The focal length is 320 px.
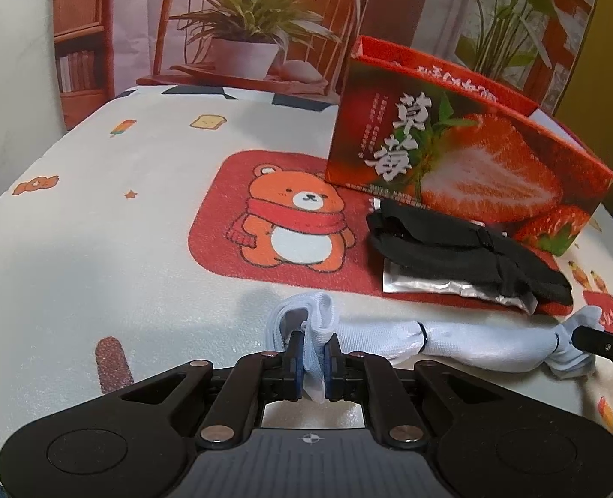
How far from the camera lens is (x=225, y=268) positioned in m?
0.215

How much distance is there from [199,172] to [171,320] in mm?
164

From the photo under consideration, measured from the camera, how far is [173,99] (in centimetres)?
42.9

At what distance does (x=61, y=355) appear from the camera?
0.145 meters

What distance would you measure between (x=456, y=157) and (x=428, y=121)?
0.141 ft

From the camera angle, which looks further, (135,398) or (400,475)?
(135,398)

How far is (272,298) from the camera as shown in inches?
8.00

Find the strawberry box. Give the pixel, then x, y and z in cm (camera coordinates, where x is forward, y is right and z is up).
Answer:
(459, 163), at (25.8, 13.8, 7.9)

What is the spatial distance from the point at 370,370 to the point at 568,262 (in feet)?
1.200

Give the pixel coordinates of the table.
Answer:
[103, 248]

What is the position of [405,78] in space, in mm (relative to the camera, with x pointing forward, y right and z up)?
(220, 78, 137)

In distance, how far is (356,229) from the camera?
10.40 inches

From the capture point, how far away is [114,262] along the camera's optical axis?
201mm

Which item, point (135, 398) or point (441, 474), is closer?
point (441, 474)

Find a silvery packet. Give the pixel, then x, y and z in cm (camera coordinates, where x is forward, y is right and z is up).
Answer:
(425,285), at (21.5, 8.5, -2.5)

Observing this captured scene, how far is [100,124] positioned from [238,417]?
44.4cm

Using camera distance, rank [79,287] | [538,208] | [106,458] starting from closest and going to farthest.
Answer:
[106,458] < [79,287] < [538,208]

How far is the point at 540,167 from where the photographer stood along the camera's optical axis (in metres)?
0.235

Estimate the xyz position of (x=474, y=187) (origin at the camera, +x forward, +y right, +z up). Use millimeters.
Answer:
(270, 159, 60)

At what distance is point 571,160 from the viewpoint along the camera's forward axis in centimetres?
21.8
